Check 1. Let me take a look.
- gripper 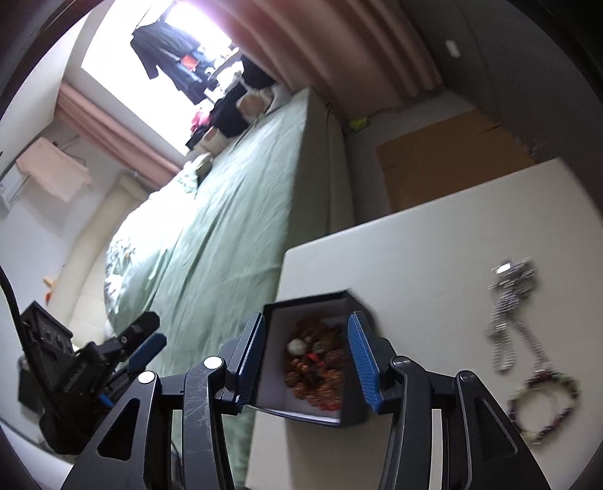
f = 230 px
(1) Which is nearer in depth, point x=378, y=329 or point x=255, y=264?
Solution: point x=378, y=329
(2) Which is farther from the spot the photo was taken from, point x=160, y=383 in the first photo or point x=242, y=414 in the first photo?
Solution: point x=242, y=414 in the first photo
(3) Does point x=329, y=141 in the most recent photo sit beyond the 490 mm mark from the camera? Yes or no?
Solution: Yes
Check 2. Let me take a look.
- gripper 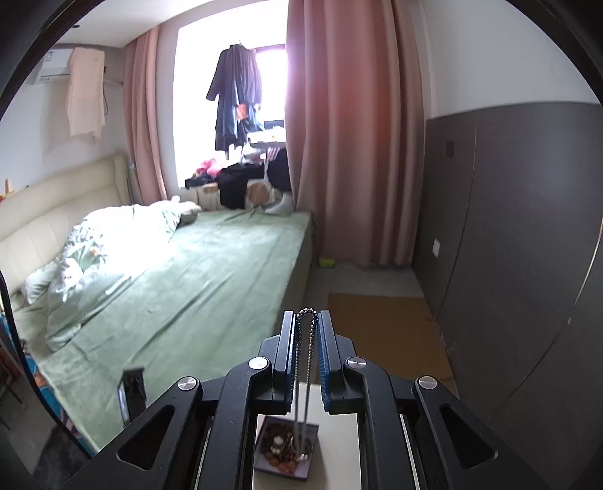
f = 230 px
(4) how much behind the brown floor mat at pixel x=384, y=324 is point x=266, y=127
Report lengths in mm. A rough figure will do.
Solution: 891
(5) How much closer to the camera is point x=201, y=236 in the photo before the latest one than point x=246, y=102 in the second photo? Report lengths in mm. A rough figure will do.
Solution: 993
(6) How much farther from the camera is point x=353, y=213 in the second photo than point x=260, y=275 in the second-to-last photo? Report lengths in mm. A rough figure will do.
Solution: 1200
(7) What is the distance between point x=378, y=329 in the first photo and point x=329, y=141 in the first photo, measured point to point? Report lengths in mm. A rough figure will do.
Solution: 911
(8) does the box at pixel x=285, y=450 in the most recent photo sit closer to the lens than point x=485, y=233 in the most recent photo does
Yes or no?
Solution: Yes
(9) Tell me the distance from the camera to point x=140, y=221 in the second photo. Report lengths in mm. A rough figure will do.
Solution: 1150
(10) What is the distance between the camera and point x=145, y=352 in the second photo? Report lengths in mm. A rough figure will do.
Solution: 517
